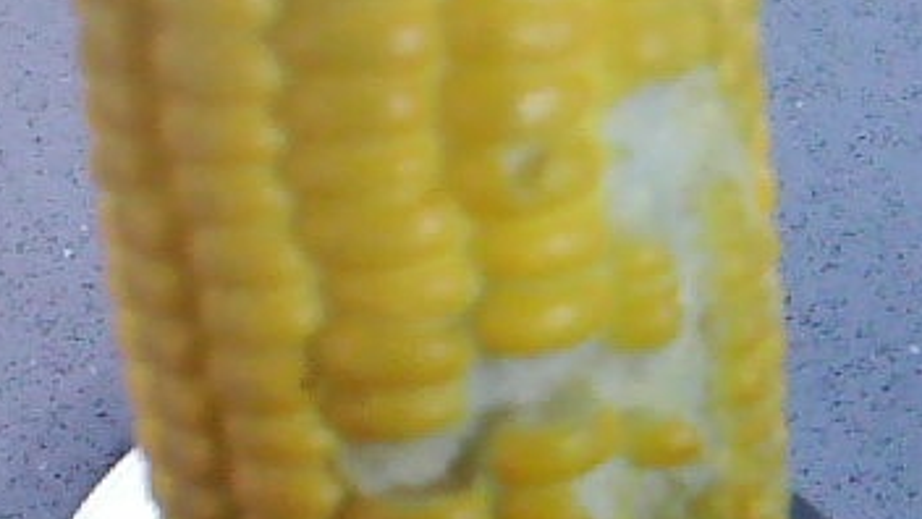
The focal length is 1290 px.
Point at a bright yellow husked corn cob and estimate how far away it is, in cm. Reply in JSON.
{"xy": [451, 344], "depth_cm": 7.8}
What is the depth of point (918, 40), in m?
0.485
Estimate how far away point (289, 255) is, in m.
0.077
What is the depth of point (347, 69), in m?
0.073
